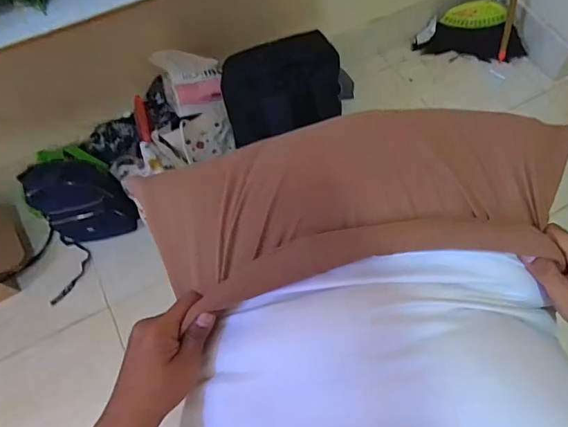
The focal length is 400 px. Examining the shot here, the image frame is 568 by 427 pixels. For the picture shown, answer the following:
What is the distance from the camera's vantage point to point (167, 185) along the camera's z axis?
483 mm

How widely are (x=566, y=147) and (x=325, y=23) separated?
128.0cm

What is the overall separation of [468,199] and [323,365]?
0.211 meters

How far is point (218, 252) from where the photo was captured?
41.2 cm

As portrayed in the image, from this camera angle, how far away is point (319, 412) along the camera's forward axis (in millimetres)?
296

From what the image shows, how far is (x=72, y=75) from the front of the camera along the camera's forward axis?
4.850ft

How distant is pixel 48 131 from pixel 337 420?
4.770 feet

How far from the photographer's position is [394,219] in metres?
0.371

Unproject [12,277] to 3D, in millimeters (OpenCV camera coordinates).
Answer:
(-727, 188, 1216)

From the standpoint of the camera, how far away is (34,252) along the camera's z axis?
1.267 metres

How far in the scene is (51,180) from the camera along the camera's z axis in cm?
108.9

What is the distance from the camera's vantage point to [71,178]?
3.597 ft

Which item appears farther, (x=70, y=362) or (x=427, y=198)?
(x=70, y=362)

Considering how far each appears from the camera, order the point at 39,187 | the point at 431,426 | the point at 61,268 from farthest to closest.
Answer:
1. the point at 61,268
2. the point at 39,187
3. the point at 431,426

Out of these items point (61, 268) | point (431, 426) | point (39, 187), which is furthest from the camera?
point (61, 268)

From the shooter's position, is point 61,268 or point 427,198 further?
point 61,268

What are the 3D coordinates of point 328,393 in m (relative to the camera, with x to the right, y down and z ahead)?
(0.036, 0.143, 0.300)

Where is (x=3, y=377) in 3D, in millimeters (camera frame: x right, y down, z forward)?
(-696, 424, 1095)

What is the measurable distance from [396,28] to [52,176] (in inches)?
47.47

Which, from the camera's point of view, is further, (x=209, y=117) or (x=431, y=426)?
(x=209, y=117)

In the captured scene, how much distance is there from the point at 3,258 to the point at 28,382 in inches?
13.56

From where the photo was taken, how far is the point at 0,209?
4.132 ft

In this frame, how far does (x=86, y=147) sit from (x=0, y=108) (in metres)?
0.270
